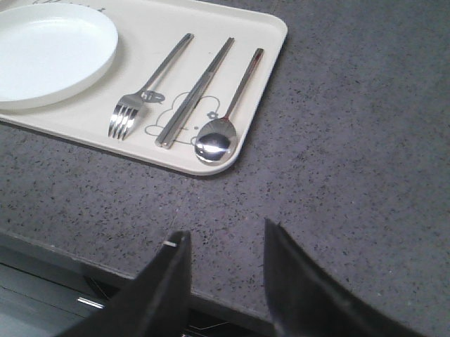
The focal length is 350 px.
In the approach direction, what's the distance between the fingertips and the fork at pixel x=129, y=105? 233 millimeters
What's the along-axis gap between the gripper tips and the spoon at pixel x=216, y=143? 201 millimeters
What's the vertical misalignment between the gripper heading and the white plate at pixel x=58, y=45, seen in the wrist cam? 53 millimeters up
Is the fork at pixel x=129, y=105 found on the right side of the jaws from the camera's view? no
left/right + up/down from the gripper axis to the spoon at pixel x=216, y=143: 11 millimeters to the left, 25 millimeters down
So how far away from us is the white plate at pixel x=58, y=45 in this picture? 414 millimeters
